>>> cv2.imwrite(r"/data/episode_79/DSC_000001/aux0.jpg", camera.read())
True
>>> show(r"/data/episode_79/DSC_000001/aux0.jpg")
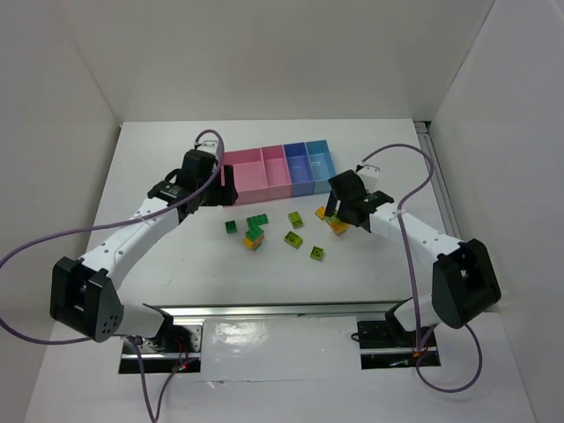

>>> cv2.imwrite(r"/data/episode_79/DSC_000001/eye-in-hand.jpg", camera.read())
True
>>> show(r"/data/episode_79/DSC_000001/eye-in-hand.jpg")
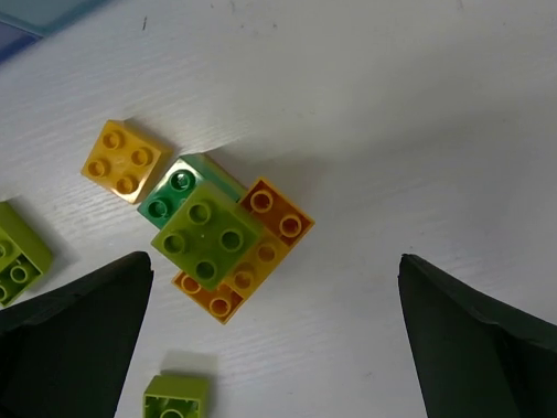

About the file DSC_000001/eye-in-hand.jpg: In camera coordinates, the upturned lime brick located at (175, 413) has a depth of 10 inches.
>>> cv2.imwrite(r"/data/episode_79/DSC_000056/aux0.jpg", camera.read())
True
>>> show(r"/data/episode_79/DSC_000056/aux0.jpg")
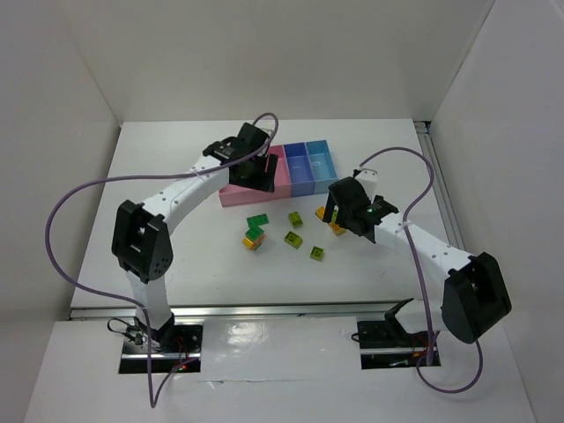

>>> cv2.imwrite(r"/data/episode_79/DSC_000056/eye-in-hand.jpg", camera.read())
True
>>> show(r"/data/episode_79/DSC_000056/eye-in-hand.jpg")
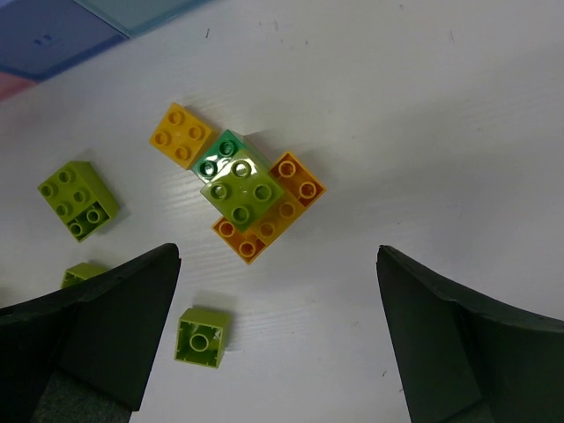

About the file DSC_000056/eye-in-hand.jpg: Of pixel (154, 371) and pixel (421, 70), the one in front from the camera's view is pixel (421, 70).
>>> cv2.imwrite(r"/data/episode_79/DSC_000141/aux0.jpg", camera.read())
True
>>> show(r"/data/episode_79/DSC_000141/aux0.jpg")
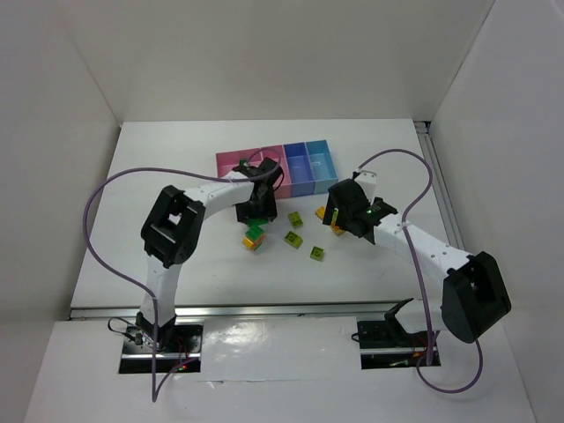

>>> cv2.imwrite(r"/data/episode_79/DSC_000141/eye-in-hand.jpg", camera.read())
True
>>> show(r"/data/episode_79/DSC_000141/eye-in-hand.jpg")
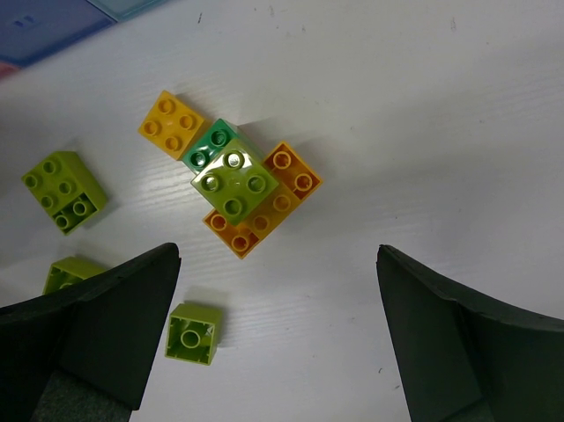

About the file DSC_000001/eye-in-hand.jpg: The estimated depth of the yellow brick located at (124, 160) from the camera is 8 inches.
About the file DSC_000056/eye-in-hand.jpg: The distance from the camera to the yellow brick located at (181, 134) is 9 inches.
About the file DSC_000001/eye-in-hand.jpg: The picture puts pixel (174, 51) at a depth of 9 inches.
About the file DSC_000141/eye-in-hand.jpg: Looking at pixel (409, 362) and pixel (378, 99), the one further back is pixel (378, 99).
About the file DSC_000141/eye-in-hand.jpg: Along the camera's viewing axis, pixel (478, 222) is 9 inches out.
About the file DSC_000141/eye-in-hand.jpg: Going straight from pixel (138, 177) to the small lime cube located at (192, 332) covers 4 inches.
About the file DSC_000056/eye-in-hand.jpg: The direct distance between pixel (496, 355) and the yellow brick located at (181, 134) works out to 8 inches.
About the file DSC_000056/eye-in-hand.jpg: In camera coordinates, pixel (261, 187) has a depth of 7 inches.
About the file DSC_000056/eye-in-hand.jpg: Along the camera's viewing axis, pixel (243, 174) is 7 inches out.
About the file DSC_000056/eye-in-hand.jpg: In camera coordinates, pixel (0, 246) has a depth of 10 inches.
